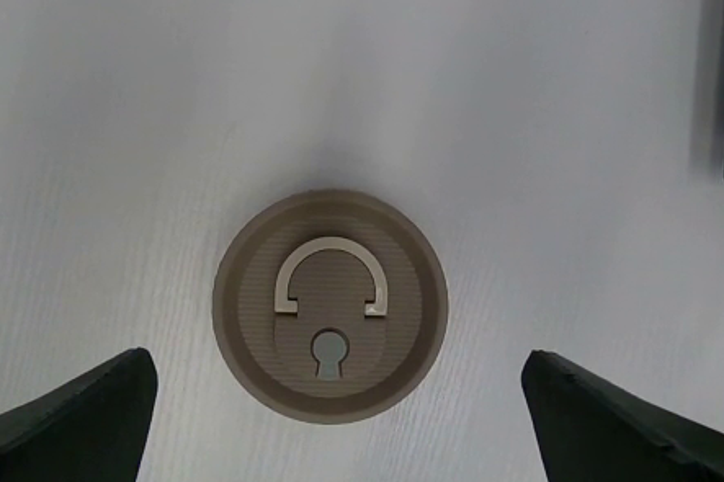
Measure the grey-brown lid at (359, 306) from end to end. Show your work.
Actual size ≈ 11.5 cm
Endpoints: (213, 306), (446, 306)
Size in the image = 446 - 213 = 233 px
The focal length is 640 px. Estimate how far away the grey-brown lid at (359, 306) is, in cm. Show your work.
Distance from the camera = focal length × actual size / size in the image = 640 × 11.5 / 233 = 31.6 cm
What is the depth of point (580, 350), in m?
0.338
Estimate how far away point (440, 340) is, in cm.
32.2
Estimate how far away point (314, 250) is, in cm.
30.8
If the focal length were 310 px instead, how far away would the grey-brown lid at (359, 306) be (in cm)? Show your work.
Distance from the camera = focal length × actual size / size in the image = 310 × 11.5 / 233 = 15.3 cm
